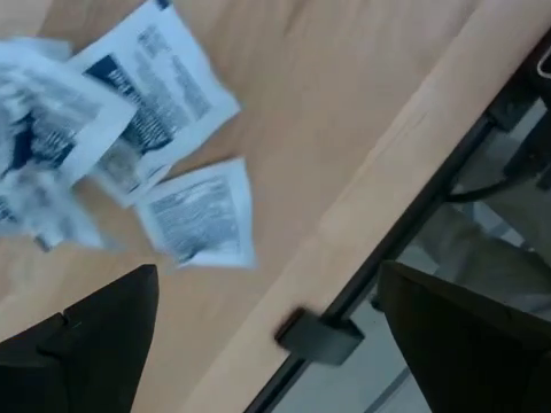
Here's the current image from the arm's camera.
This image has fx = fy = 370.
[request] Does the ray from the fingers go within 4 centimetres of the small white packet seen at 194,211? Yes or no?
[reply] yes
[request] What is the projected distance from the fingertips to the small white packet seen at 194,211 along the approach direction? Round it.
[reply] Estimated 5 centimetres.
